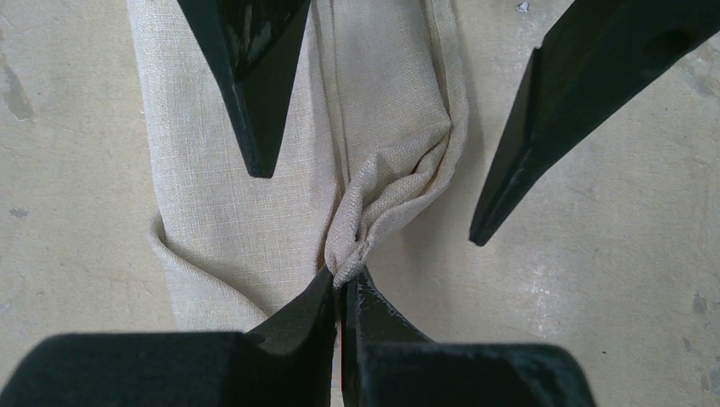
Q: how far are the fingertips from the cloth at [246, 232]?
0.063 meters
